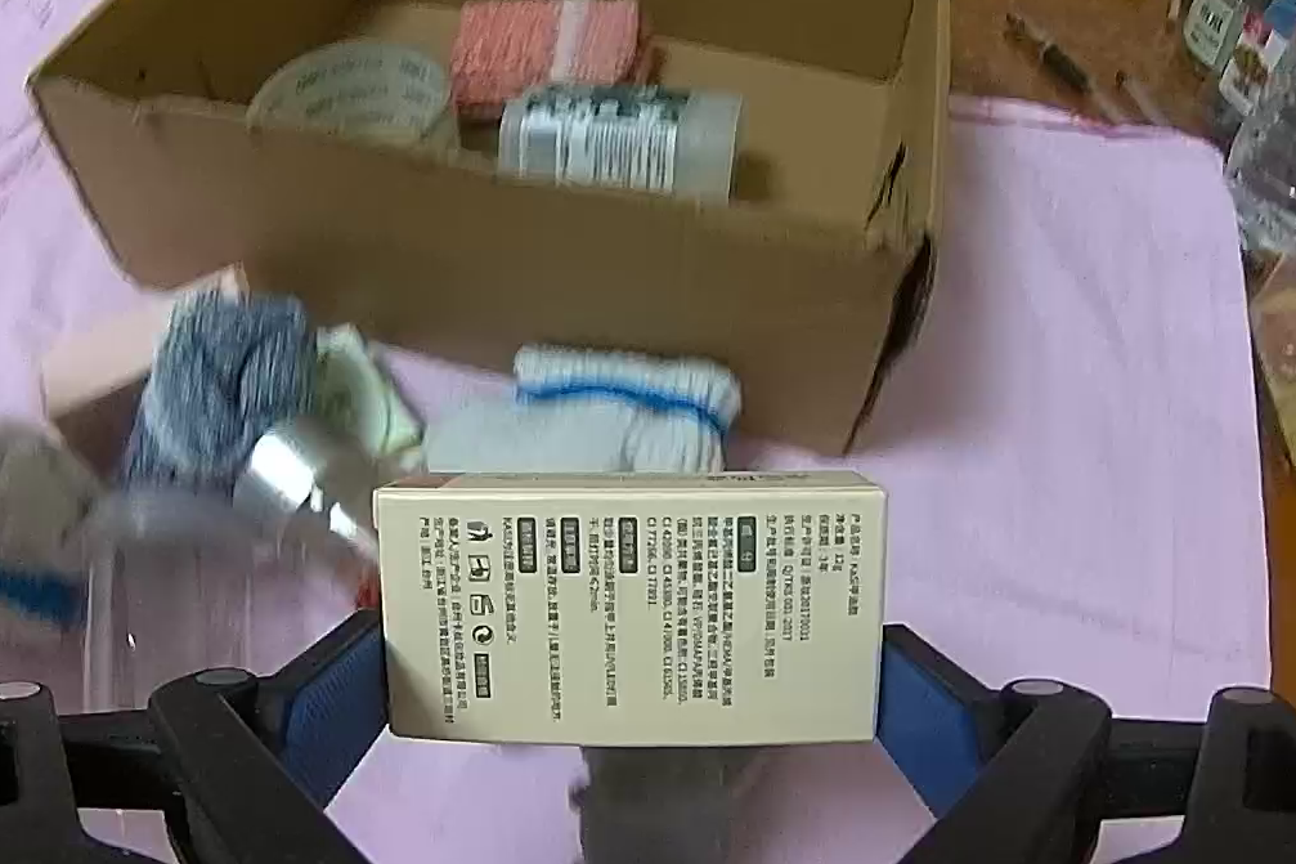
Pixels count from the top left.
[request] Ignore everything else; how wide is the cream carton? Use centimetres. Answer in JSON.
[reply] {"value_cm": 3.8}
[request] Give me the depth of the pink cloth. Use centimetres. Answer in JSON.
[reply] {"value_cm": 31.6}
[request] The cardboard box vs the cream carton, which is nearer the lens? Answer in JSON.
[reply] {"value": "cream carton"}
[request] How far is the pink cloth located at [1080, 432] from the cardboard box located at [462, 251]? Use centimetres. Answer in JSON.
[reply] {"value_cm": 22.0}
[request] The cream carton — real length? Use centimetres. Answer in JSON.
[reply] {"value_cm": 6.9}
